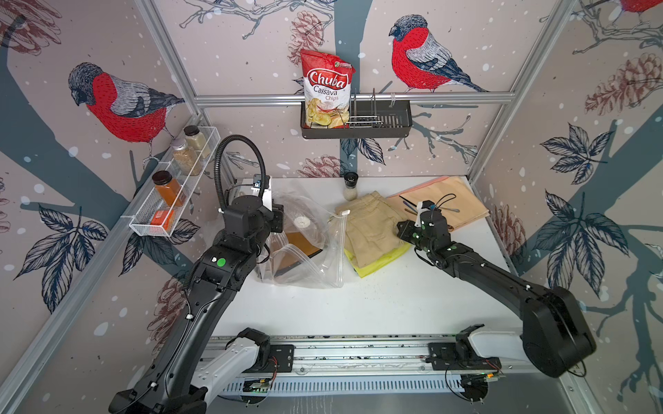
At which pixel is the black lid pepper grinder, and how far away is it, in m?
(351, 177), 1.078 m
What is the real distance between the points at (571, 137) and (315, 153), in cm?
92.1
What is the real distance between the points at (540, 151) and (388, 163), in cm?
58.9
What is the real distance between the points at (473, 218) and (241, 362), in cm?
98.2
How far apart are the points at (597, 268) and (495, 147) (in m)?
0.60
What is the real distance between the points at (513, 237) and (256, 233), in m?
0.99
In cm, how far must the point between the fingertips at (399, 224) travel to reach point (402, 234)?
11.4
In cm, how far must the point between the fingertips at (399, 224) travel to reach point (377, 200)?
13.9
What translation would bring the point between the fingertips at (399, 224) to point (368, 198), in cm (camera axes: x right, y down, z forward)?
-9.6, -9.0, 12.6
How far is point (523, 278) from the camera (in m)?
0.94
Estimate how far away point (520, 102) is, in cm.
94.2
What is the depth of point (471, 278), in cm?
57.0
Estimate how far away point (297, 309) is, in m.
0.85
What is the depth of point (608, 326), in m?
0.65
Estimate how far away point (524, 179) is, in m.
0.94
